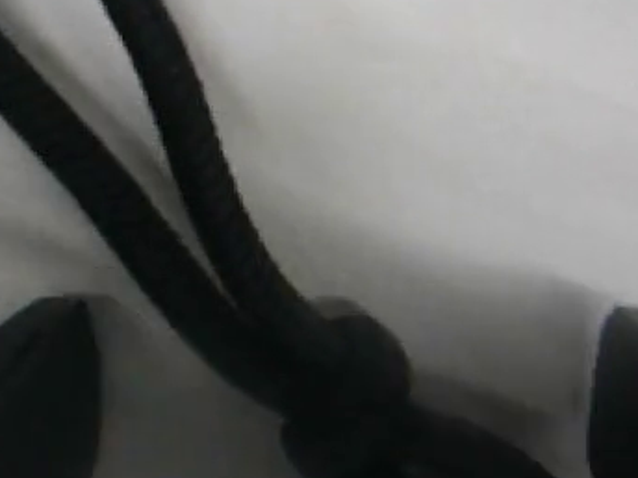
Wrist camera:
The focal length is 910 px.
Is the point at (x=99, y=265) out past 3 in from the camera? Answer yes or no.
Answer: yes
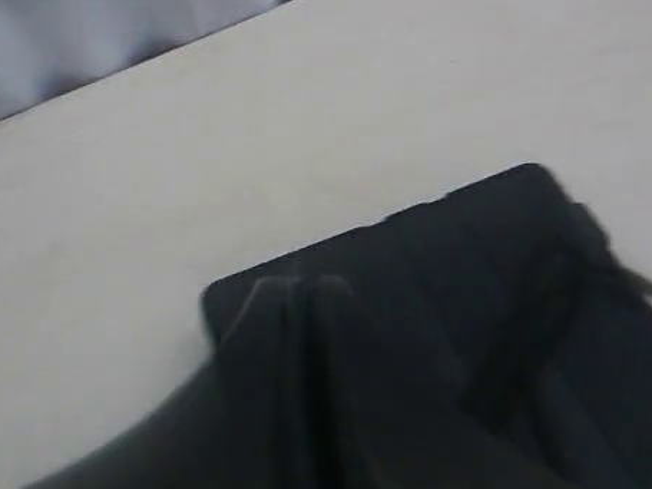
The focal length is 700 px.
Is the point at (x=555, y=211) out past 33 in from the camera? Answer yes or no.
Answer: no
